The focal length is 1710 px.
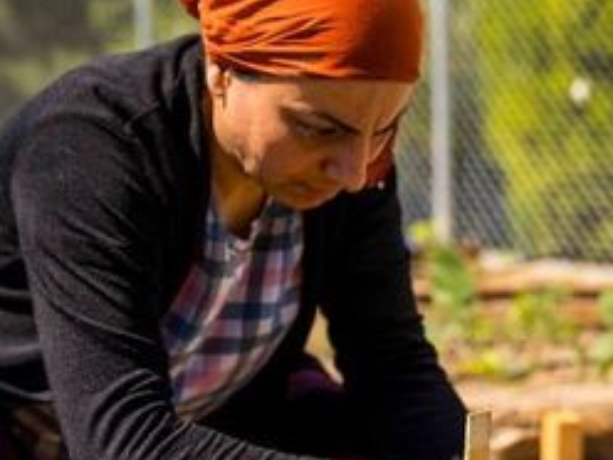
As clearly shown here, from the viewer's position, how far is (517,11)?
8600mm

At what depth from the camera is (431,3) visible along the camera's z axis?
8.20 meters

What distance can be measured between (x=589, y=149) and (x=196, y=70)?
253 inches

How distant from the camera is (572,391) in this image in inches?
145

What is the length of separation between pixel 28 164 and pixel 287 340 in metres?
0.55

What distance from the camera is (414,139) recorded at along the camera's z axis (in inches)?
341

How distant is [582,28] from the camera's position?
8419mm

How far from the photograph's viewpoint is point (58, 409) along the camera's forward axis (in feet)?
6.68

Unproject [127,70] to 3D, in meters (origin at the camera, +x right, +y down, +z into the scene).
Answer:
(-0.22, -0.20, 2.17)

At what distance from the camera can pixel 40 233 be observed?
2.07 m

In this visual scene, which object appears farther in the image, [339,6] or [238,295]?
[238,295]

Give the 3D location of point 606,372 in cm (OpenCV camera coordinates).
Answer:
(74, 35, 418)

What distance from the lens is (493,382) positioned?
4.17 m

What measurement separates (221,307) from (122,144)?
0.33m

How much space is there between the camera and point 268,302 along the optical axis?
7.76 feet

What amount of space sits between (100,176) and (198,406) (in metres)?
0.48

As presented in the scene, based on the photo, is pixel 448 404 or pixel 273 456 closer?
pixel 273 456

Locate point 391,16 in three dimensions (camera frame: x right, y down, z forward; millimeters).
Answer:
(96, -240, 1933)

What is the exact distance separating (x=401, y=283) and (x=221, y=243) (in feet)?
1.05

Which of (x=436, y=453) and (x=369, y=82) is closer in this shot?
(x=369, y=82)

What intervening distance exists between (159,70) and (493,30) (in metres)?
6.66
